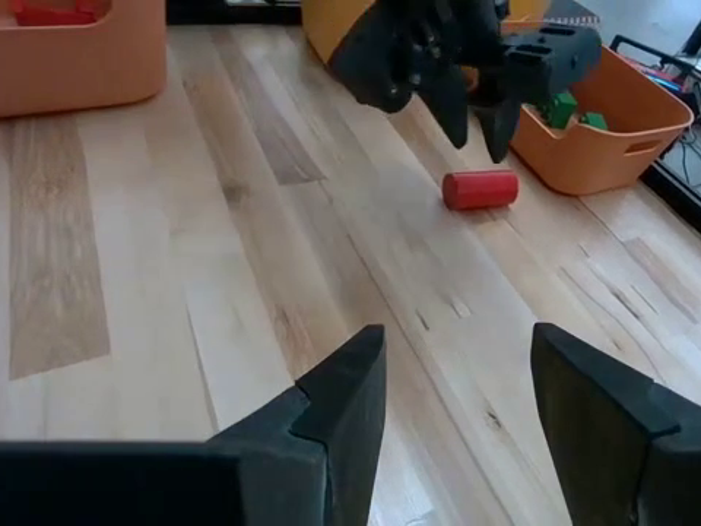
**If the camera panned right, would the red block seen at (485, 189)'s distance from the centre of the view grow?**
No.

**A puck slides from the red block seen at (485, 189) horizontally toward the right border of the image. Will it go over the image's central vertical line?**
No.

